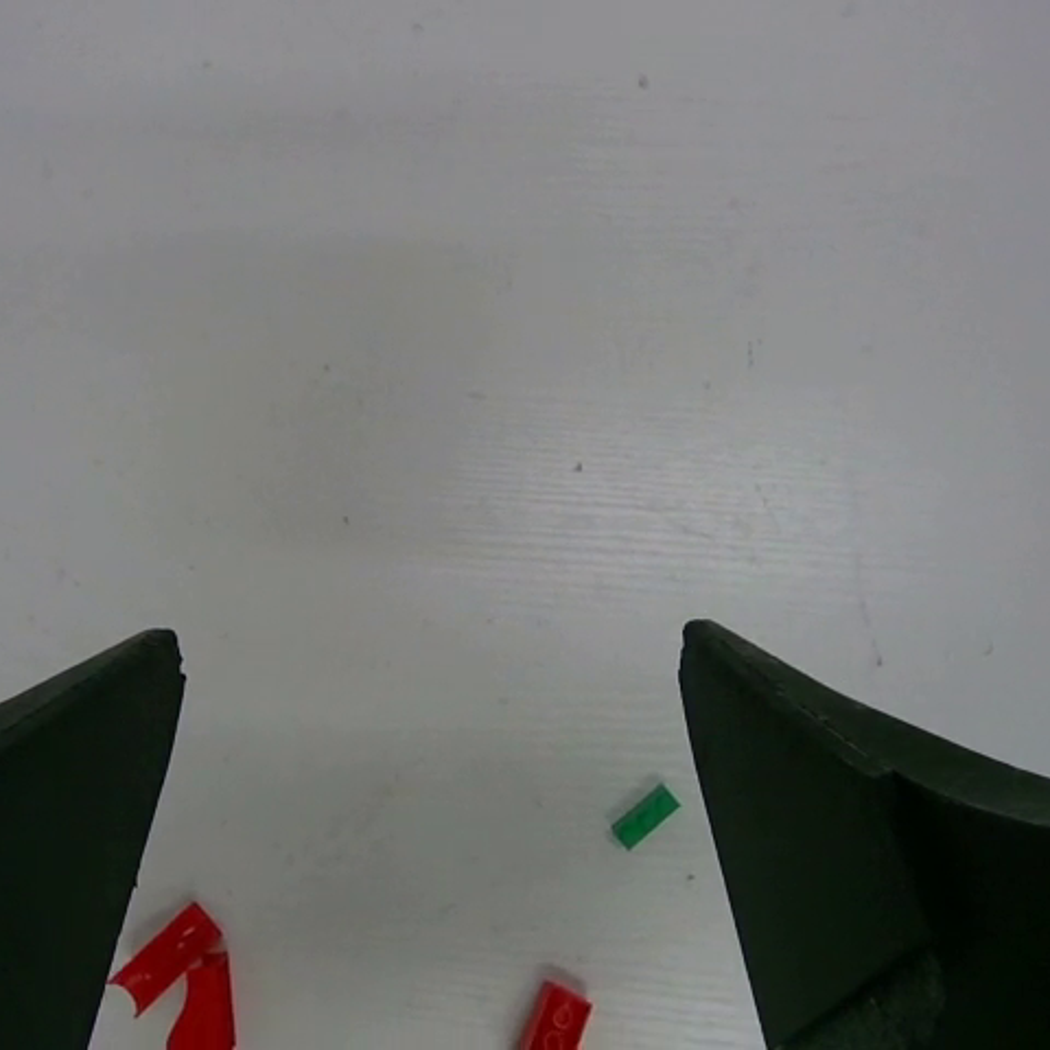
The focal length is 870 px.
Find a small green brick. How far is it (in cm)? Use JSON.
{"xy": [657, 808], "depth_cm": 29.3}
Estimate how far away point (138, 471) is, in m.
0.33
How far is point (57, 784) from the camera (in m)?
0.10
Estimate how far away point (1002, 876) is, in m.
0.06
